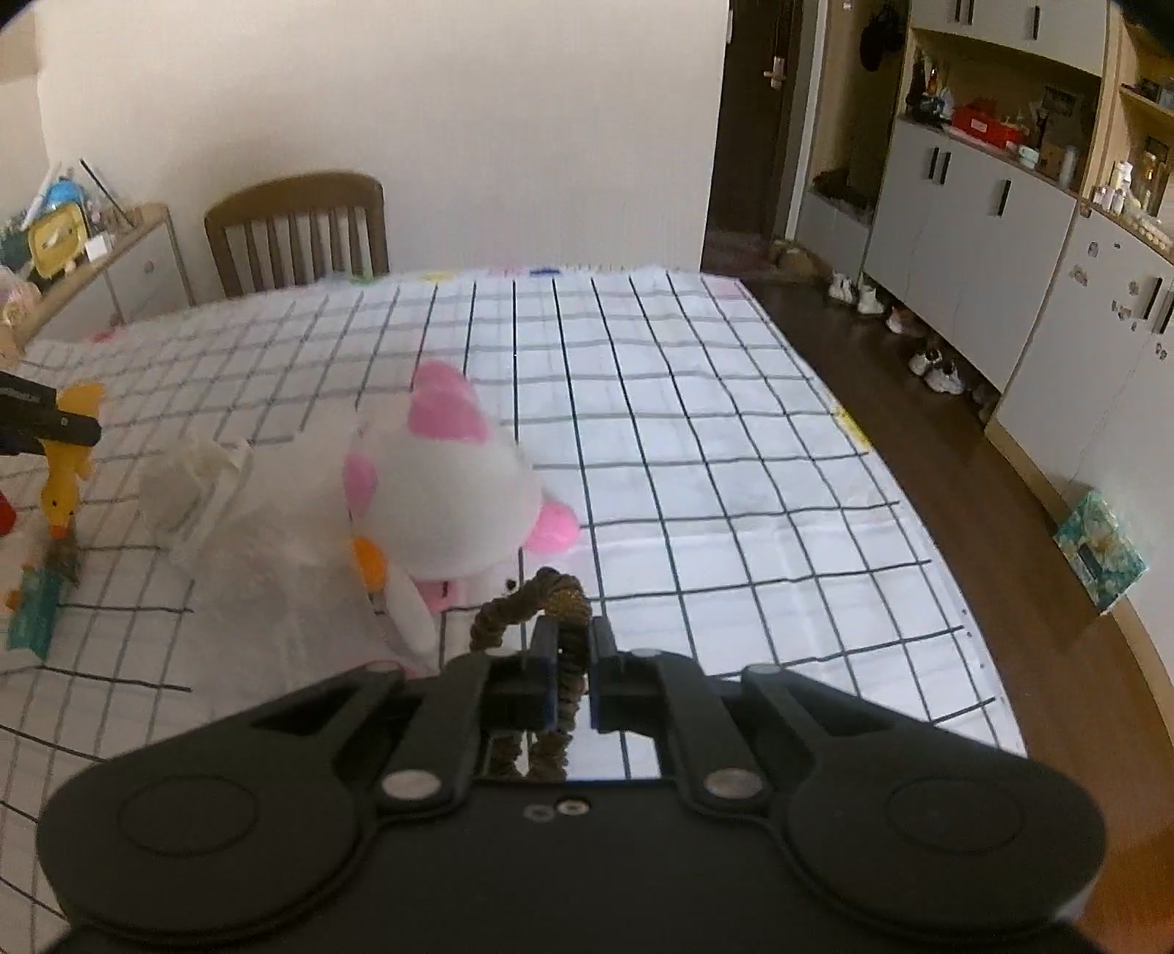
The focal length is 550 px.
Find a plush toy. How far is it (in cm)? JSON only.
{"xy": [446, 498], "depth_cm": 20.9}
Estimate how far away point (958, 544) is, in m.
1.268
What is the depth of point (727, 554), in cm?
28.1
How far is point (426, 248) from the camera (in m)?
1.125
